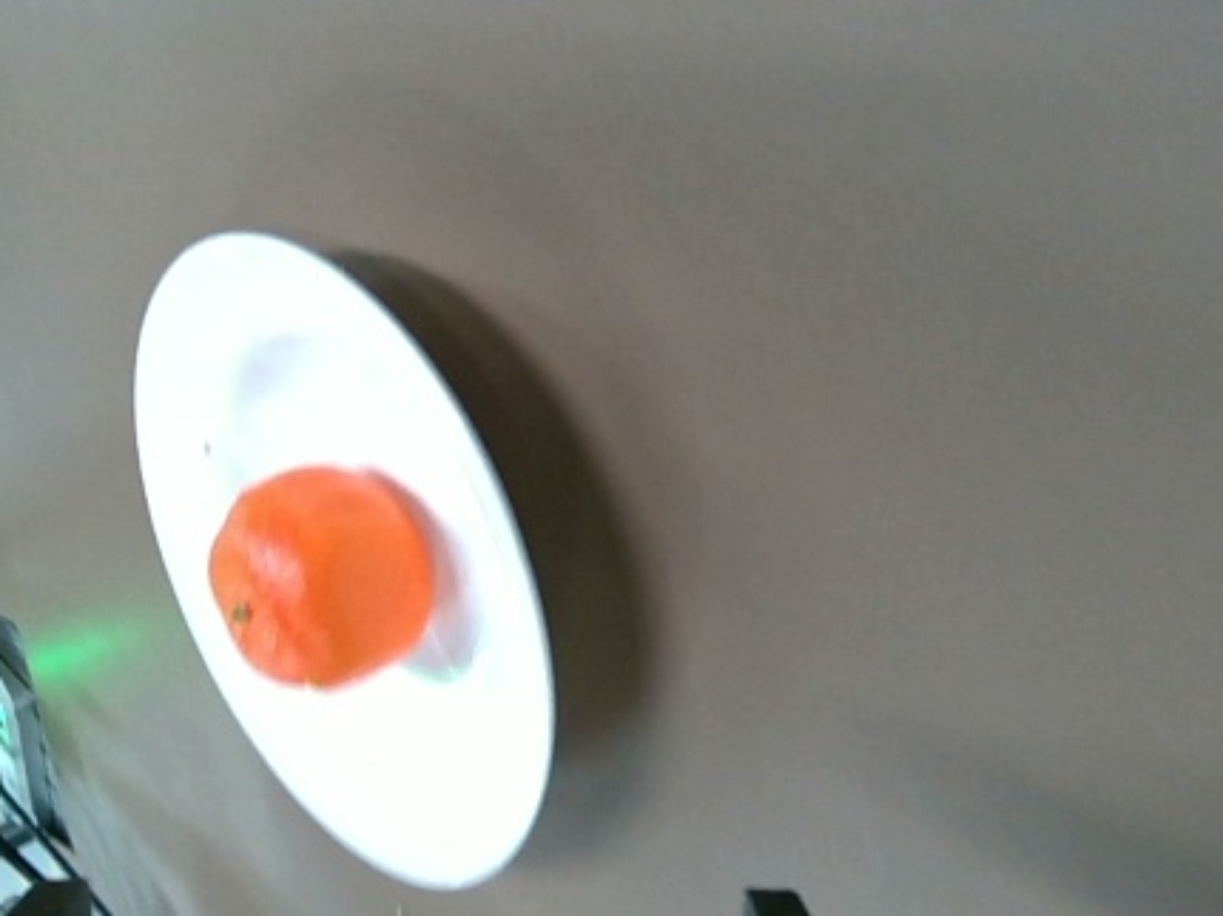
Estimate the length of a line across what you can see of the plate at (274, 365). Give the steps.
Actual span ≈ 20.4 cm
Edges: (200, 242), (491, 872)
Apparent span = √((491 - 200)² + (872 - 242)²) = 694 px
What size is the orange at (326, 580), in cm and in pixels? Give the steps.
Actual span ≈ 6.7 cm
Edges: (283, 473), (365, 676)
Apparent span = √((365 - 283)² + (676 - 473)²) = 219 px
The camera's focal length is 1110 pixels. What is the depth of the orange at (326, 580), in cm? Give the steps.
Depth = focal length × actual span / apparent span = 1110 × 6.7 / 219 = 34.0 cm
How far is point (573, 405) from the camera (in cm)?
28.9
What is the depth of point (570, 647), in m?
0.32
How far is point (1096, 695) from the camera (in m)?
0.21
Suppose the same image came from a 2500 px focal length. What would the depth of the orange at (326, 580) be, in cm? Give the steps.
Depth = focal length × actual span / apparent span = 2500 × 6.7 / 219 = 76.5 cm
